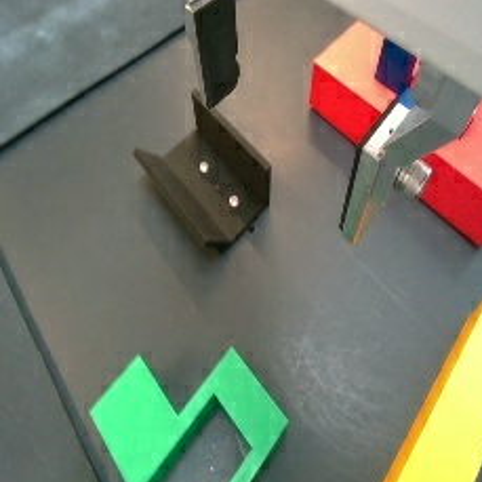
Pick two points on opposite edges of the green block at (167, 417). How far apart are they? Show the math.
True span ≈ 14.0 cm
Opposite edges: (93, 417), (285, 417)
Span in the image = 285 - 93 = 192 px
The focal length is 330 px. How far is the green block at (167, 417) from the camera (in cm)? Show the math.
Distance from the camera = focal length * true span / span in the image = 330 * 14.0 / 192 = 24.1 cm
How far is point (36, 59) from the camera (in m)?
0.41
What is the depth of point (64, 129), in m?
0.41
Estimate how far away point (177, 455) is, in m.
0.25
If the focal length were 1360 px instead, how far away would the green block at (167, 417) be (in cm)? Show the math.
Distance from the camera = focal length * true span / span in the image = 1360 * 14.0 / 192 = 99.2 cm
